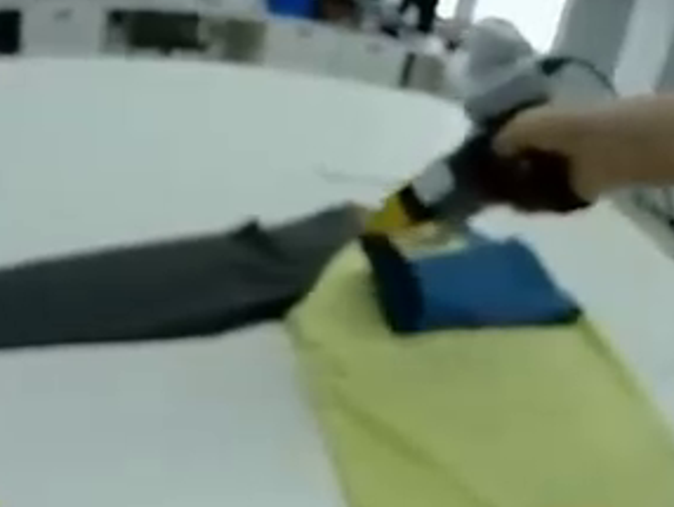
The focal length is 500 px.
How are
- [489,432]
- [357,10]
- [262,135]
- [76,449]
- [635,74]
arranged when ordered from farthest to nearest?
[635,74] > [357,10] > [262,135] > [489,432] > [76,449]

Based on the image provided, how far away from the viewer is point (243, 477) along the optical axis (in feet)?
0.845

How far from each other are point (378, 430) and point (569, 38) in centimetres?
491.0

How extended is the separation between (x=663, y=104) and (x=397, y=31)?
9.093 feet

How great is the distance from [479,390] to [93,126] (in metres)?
0.578

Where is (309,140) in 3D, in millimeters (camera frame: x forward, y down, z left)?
(754, -173, 38)

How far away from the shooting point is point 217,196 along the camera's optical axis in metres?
0.524

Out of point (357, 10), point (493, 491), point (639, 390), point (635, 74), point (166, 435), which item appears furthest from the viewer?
point (635, 74)

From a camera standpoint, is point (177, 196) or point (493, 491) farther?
point (177, 196)

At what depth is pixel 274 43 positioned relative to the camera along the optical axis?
2.349 m

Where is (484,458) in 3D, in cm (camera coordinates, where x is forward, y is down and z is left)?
(31.5, 13.6, -10.6)

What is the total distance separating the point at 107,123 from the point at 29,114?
0.127 metres

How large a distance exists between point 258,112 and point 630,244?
716mm

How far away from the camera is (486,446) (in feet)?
1.064

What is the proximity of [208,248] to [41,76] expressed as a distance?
2.112 feet

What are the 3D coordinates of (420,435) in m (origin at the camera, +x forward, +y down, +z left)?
(0.317, 0.119, -0.059)

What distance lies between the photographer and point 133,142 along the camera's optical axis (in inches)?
23.37

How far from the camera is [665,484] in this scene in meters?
0.341

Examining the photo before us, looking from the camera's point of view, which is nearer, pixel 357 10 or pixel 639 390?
pixel 639 390

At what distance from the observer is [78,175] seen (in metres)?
0.489

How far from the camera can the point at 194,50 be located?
309.7 centimetres

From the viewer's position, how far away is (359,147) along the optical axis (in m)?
0.786

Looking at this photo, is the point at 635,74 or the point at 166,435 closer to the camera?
the point at 166,435
